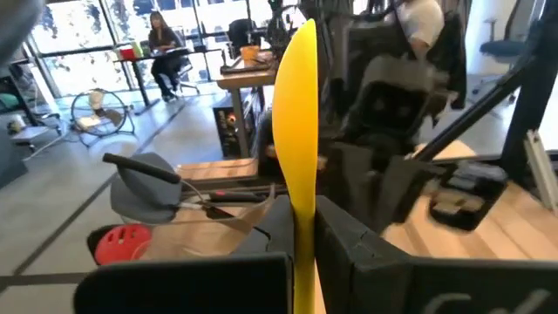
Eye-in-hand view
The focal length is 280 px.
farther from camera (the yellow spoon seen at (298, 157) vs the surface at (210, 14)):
the surface at (210, 14)
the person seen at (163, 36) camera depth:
13 feet
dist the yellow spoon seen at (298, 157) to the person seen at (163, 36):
15 feet
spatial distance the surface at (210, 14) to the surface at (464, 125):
14 feet
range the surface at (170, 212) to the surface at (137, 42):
14 feet
